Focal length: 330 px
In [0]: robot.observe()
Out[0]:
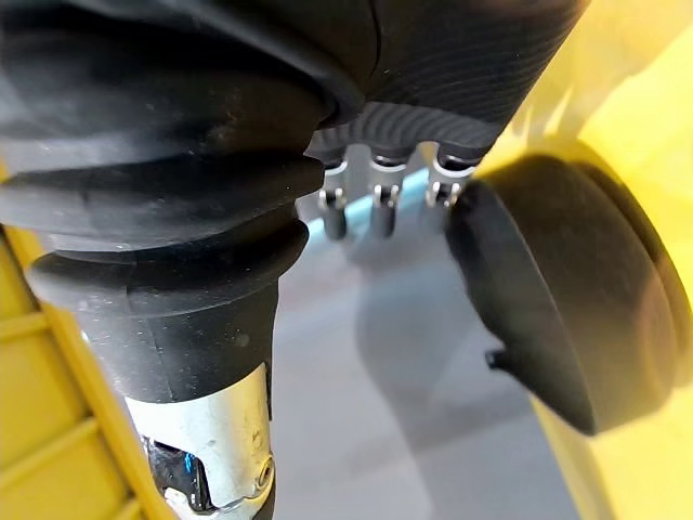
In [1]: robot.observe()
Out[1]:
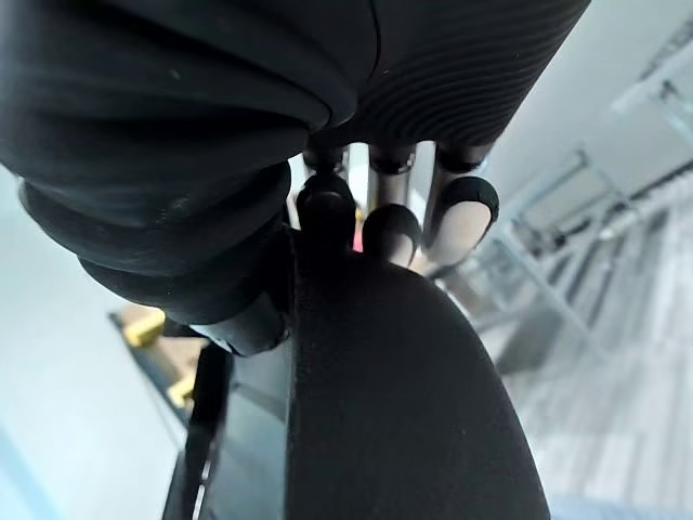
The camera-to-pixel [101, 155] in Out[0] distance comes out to 1.8 inches.
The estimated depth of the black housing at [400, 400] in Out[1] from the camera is 2.2 inches.
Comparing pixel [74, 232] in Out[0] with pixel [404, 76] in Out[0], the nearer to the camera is pixel [74, 232] in Out[0].
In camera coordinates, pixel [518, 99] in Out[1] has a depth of 3.4 inches.
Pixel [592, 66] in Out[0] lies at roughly 5.9 inches from the camera.
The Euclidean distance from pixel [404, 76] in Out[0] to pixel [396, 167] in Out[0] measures 3.0 inches.
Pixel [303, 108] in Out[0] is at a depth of 2.5 inches.
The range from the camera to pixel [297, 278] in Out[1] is 3.0 inches.
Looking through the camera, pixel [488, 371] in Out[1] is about 2.7 inches away.
